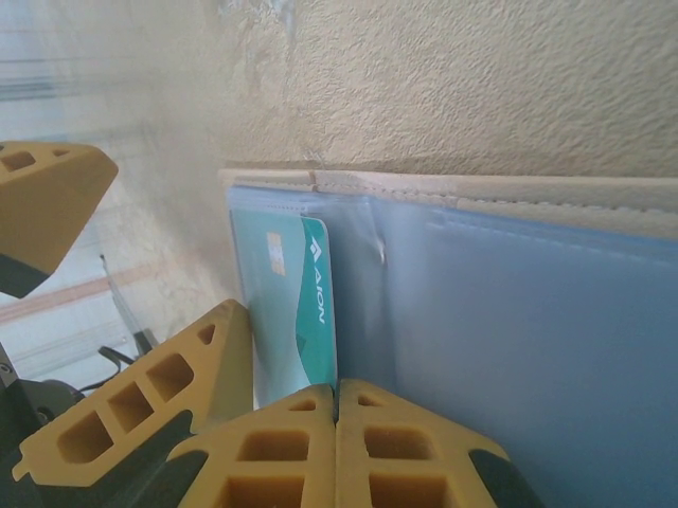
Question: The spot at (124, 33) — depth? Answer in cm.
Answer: Its depth is about 19.6 cm.

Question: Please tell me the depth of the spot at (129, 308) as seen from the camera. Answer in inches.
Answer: Depth: 21.1 in.

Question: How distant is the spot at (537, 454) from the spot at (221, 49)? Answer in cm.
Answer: Somewhere around 12.7 cm.

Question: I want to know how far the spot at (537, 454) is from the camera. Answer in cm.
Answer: The spot at (537, 454) sits about 7.0 cm away.

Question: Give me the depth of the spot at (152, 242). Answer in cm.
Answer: Its depth is about 28.8 cm.

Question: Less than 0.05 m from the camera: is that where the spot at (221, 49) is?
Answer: no

